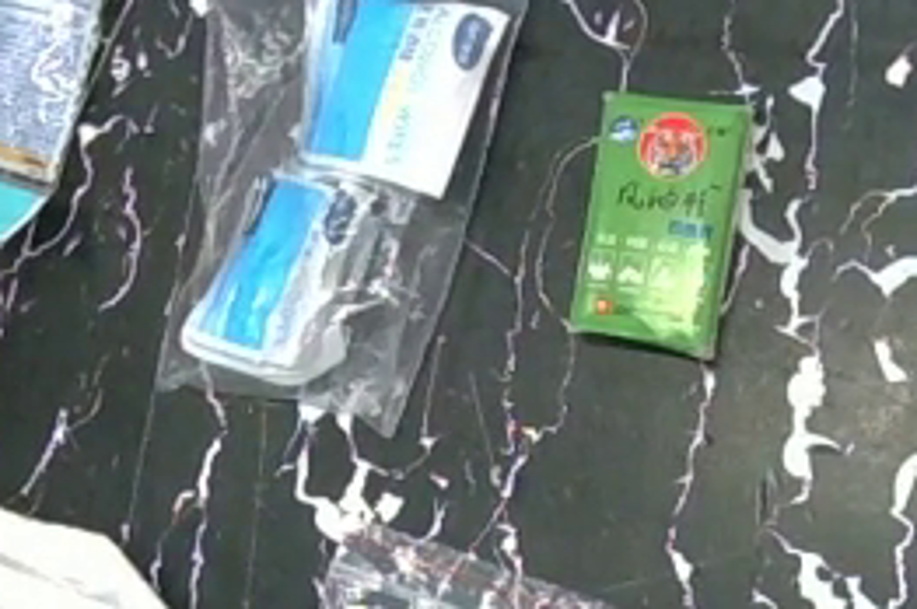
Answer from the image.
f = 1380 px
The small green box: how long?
Roughly 5.6 cm.
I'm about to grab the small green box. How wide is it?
Roughly 3.3 cm.
